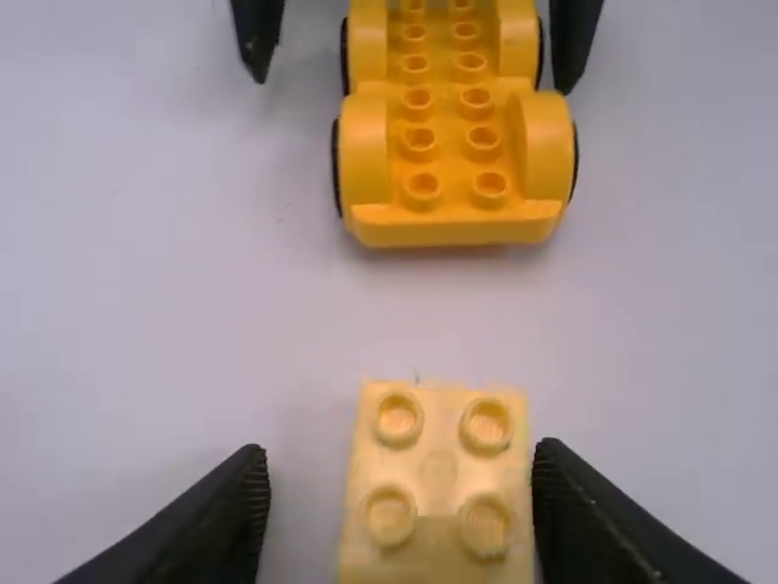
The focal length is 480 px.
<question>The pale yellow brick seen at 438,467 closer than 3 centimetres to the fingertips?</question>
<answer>yes</answer>
